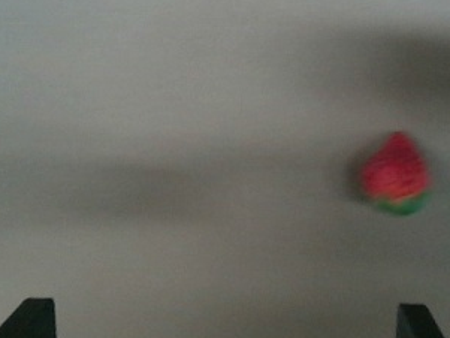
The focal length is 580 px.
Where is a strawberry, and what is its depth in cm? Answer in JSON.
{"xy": [396, 181], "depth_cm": 27.0}
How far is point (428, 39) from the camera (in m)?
0.273
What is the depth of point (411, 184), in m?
0.272
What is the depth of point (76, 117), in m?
0.268
